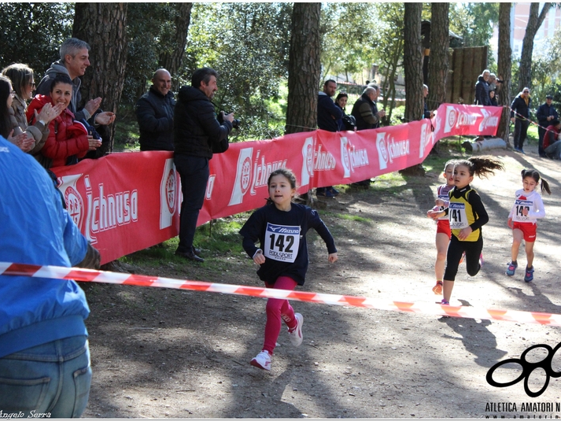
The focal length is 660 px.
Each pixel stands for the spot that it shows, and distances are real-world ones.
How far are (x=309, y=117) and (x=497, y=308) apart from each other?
5.76 m

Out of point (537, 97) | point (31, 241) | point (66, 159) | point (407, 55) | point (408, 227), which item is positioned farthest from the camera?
point (537, 97)

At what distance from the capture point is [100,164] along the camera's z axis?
646 cm

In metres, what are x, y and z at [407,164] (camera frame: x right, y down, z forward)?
(3.22, -1.15, 16.77)

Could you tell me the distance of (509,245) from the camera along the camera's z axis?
36.0 ft

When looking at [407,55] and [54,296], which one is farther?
[407,55]

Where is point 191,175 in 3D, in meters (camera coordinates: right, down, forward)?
(-1.06, -0.42, 7.89)

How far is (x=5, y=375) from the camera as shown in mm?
2233

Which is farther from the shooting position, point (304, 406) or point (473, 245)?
point (473, 245)

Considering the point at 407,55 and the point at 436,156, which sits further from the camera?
the point at 436,156

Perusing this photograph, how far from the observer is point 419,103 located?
18060 millimetres

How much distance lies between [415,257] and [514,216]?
1.65 meters

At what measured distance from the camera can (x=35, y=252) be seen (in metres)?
2.35

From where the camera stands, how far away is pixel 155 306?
647 cm

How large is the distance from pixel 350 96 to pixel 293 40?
103ft

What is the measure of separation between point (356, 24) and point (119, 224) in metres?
26.1

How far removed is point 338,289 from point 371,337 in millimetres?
1633

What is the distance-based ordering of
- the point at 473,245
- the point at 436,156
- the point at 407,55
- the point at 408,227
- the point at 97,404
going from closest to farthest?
the point at 97,404 → the point at 473,245 → the point at 408,227 → the point at 407,55 → the point at 436,156

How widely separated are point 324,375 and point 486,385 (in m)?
1.28

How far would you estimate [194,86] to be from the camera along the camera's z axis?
7.91 metres

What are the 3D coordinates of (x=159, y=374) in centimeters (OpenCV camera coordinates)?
(-89, 121, 486)

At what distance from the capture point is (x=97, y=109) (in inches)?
278

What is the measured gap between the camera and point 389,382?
5.22 metres
